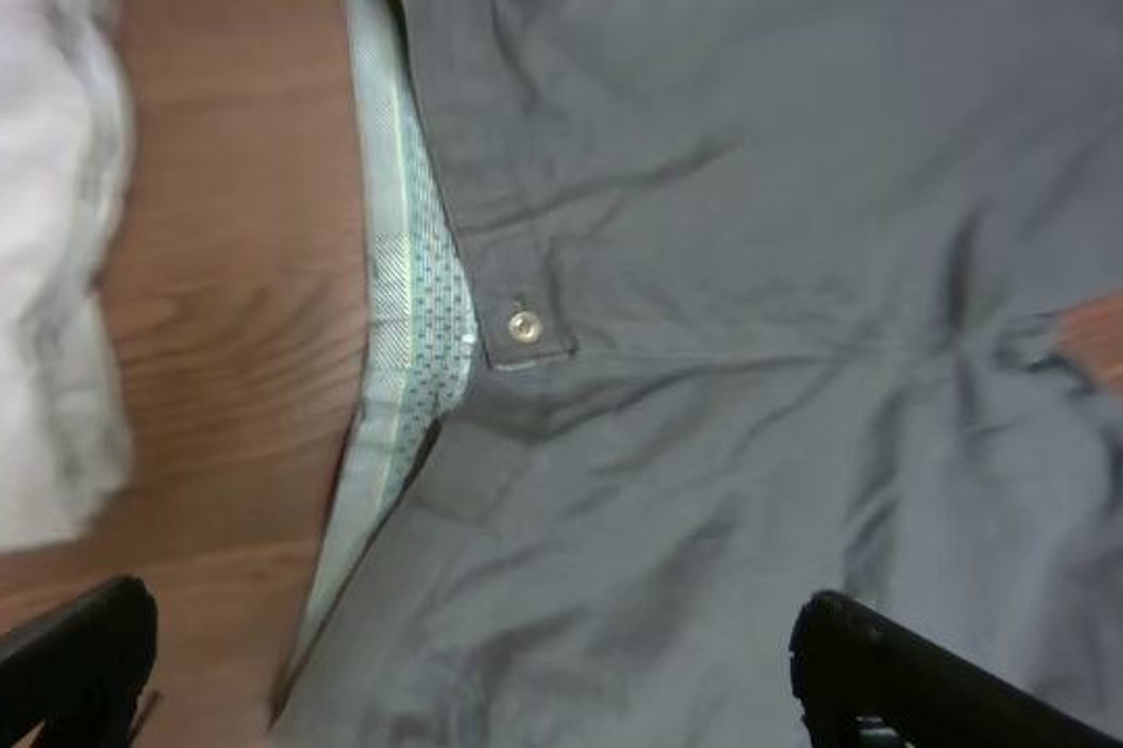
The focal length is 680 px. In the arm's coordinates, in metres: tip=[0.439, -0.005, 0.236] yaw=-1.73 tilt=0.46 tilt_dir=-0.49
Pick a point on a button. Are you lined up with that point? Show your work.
Button: at (525, 325)
Spot straight below the gripper: (397, 434)
Gap right in the picture ≈ 0.063 m
Gap up in the picture ≈ 0.055 m
Picture right, in the arm's axes = (cos(yaw), sin(yaw)) = (cos(-1.73), sin(-1.73)) = (-0.159, -0.987)
Picture up, in the arm's axes = (-sin(yaw), cos(yaw)) = (0.987, -0.159)
Move = gap right · picture right + gap up · picture up = 0.063 · (-0.159, -0.987) + 0.055 · (0.987, -0.159) = (0.044, -0.071) m
Target = tip + move = (0.439, -0.005) + (0.044, -0.071) = (0.483, -0.076) m
Distance to move = √(0.044² + (-0.071)²) = 0.084 m
Lined up (within 0.02 m)? 0.084 ≥ 0.02, so no
